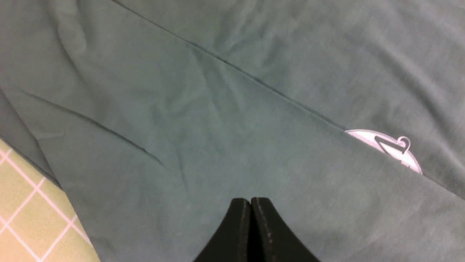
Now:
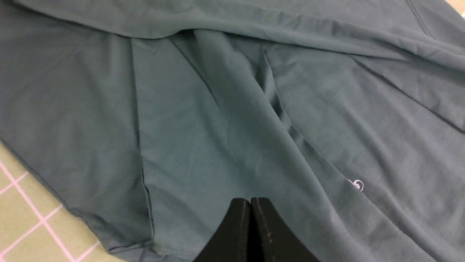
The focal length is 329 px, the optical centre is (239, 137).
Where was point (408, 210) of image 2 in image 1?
out of view
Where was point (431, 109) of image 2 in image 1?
out of view
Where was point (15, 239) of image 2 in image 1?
[48, 248]
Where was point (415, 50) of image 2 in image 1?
out of view
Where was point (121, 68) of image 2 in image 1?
[111, 47]
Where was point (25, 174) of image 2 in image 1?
[43, 181]
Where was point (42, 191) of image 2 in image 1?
[62, 197]
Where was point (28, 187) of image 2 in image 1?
[49, 195]
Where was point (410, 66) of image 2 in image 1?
out of view
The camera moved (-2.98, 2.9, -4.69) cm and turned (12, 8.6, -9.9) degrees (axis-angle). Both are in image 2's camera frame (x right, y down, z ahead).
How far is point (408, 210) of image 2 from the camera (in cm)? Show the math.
Same point in image 1: out of view, so can't triangulate
Depth by eye ≈ 27.9 cm
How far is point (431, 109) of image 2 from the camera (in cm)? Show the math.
Same point in image 1: out of view, so can't triangulate
Depth by eye ≈ 32.2 cm
